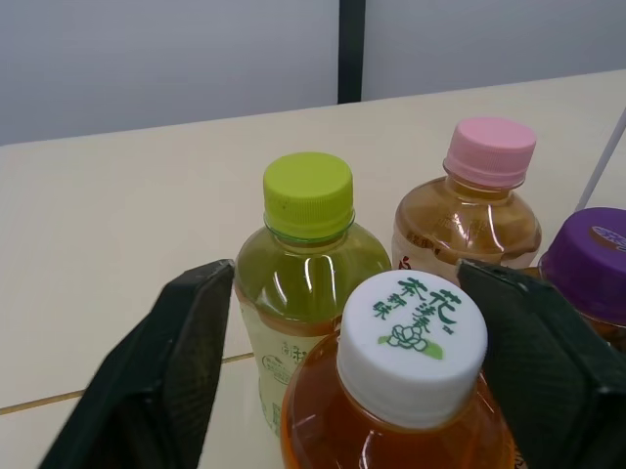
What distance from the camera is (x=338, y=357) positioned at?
0.08 metres

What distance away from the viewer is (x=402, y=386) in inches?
2.60

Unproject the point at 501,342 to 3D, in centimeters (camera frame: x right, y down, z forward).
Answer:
(3.9, 2.2, 8.1)

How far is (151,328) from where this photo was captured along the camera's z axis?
6.5 centimetres

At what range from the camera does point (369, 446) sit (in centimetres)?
7.8

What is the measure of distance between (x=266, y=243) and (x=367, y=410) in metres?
0.08

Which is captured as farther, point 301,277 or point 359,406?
point 301,277

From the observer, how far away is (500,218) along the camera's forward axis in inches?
6.02

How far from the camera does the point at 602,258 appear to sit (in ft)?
0.34

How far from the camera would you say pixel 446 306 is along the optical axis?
0.247 feet

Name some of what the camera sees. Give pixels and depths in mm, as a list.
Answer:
- lime-capped green tea bottle (306,244): 128 mm
- pink-capped bottle (478,196): 154 mm
- amber tea bottle (411,338): 70 mm
- purple-capped bottle (593,254): 106 mm

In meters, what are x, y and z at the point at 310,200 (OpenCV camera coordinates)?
(-0.001, -0.011, 0.118)

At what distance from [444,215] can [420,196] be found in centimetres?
1.8

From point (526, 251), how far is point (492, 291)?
0.268 ft

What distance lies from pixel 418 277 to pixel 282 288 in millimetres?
61

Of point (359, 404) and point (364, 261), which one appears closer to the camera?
point (359, 404)

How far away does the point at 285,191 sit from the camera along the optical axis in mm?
119
